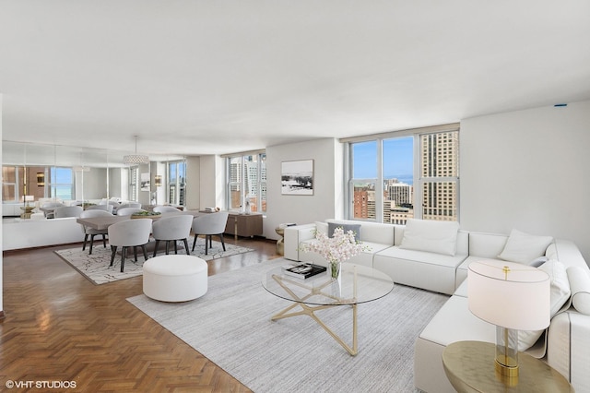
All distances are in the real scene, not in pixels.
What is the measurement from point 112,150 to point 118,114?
4472 millimetres

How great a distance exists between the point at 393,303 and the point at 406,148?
10.4ft

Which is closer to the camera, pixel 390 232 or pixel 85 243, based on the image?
pixel 390 232

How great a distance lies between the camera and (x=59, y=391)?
1.94 metres

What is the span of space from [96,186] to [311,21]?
8.14m

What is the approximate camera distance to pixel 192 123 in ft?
15.9

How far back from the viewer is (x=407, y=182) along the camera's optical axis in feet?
18.0

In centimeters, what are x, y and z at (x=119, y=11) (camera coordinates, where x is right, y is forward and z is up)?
(-107, 175, 113)

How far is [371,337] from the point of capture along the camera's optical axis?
2.66 metres

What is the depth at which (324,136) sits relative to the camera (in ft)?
20.0

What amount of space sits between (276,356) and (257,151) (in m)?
6.28

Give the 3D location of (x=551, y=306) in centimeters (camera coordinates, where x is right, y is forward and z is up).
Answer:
(149, 166, -64)

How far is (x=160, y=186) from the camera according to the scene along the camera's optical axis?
1066 centimetres

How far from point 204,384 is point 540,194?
4.57 metres

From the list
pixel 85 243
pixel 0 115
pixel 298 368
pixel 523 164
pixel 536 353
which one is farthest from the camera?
pixel 85 243

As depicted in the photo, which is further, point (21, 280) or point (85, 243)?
point (85, 243)

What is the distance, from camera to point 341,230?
2.82 m

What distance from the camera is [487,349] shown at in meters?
1.62

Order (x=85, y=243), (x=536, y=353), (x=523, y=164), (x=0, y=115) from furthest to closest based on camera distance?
1. (x=85, y=243)
2. (x=523, y=164)
3. (x=0, y=115)
4. (x=536, y=353)

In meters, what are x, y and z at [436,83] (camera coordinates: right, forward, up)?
(1.48, 3.01, 1.18)

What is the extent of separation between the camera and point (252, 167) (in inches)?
336

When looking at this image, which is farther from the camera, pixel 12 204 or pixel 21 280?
pixel 12 204

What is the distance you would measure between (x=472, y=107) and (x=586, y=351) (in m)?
3.24
